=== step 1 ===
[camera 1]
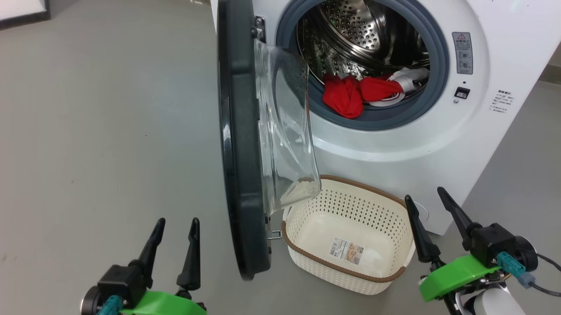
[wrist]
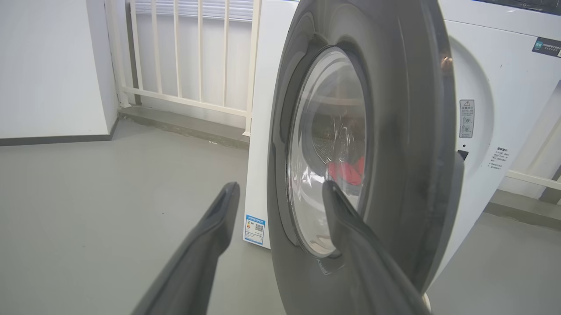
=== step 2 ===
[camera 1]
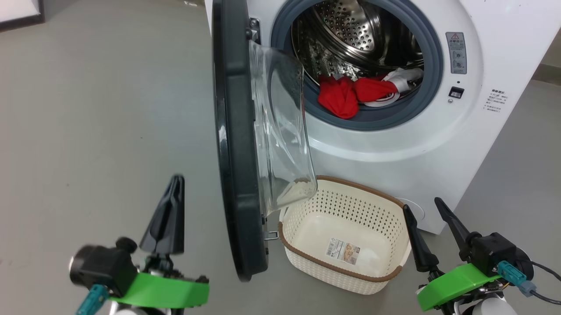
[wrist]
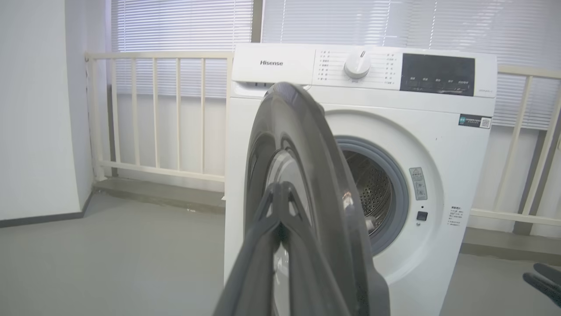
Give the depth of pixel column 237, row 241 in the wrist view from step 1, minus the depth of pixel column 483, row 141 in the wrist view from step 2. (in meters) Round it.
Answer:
0.29
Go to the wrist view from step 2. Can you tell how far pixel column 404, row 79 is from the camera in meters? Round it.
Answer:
0.46
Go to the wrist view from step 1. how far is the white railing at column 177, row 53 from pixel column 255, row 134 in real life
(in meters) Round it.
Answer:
1.18
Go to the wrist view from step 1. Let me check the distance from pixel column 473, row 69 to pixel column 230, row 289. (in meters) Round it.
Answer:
0.76
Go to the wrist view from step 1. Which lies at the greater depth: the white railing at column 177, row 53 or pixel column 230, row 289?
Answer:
white railing at column 177, row 53
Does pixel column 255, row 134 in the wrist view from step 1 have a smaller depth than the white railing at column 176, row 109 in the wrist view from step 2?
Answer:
yes
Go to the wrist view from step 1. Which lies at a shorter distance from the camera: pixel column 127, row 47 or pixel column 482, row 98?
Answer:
pixel column 482, row 98
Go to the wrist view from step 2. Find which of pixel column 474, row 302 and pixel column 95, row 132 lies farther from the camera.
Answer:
pixel column 95, row 132
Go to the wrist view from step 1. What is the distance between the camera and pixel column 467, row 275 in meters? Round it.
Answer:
0.70
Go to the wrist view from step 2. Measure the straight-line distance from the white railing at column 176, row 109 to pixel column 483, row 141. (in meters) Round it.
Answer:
1.53
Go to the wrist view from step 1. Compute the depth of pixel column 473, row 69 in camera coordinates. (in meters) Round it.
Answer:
0.39
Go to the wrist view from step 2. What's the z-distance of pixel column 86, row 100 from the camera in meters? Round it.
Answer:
1.40
